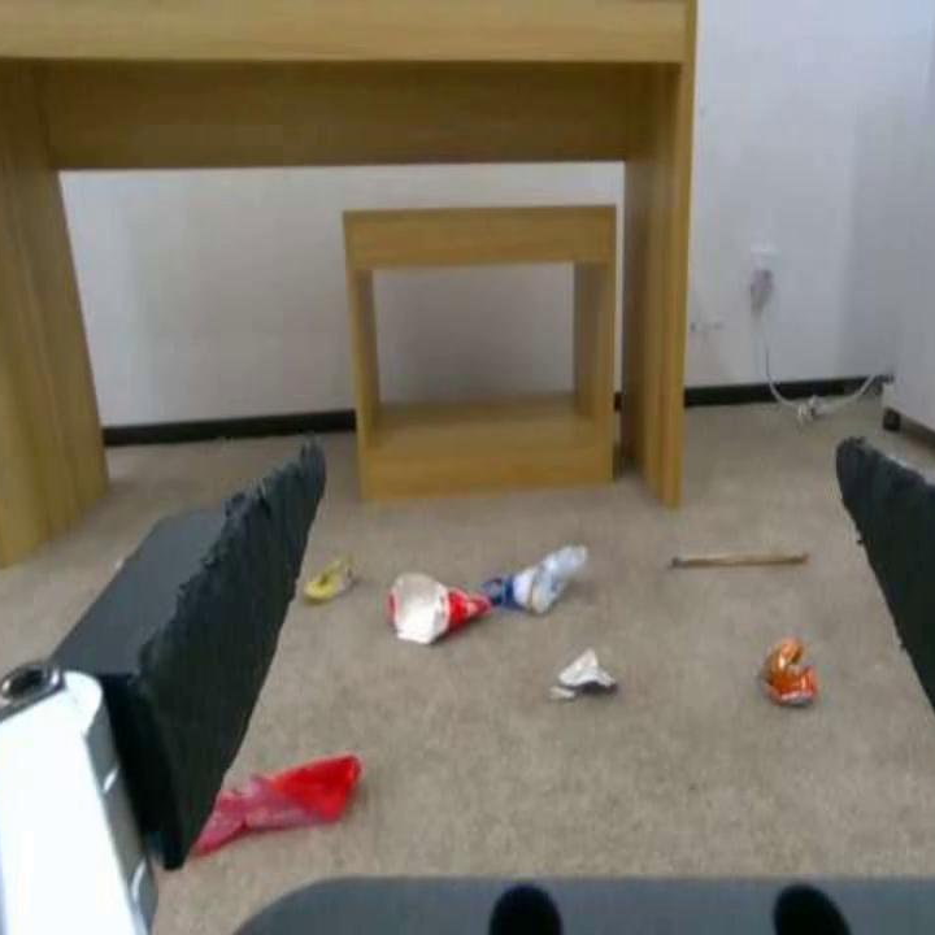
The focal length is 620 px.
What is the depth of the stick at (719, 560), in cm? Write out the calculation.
Actual span ≈ 25.9 cm
Edge pixels: (671, 562), (808, 558)
Span in the image = sqrt((808 - 671)^2 + (562 - 558)^2) = 137 px
Distance = focal length * actual span / span in the image = 620 * 25.9 / 137 = 117.2 cm
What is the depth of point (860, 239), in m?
1.974
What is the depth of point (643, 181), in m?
1.395
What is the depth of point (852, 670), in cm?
89.1
